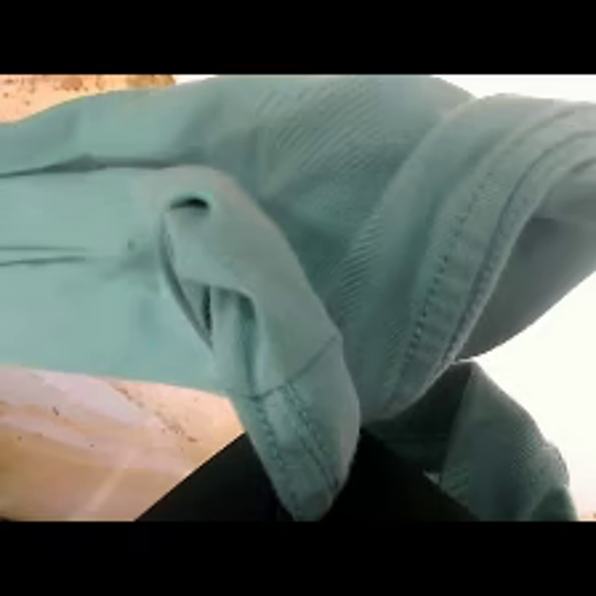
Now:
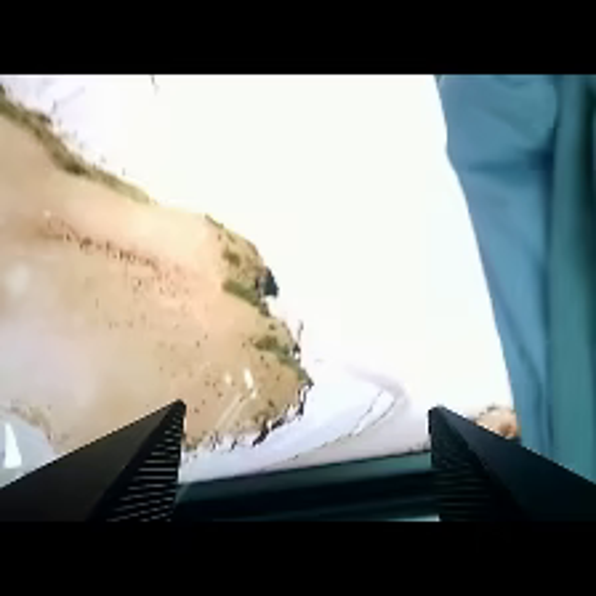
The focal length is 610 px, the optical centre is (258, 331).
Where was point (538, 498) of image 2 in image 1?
on the gripper
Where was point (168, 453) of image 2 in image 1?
on the gripper
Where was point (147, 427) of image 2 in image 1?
on the gripper
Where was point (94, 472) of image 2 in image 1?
on the gripper
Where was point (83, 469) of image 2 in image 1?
on the gripper
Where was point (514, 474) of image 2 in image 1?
on the gripper
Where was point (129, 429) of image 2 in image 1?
on the gripper
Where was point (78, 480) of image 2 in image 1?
on the gripper
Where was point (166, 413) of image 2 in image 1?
on the gripper
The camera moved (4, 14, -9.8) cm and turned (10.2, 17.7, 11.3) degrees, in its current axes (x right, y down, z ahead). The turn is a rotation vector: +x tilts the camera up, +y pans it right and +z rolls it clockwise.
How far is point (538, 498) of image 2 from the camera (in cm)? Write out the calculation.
Same point in image 1: it moves with the camera, so can't triangulate
Depth ~ 10.8 cm
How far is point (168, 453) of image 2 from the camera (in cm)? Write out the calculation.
Same point in image 1: it moves with the camera, so can't triangulate
Depth ~ 15.2 cm
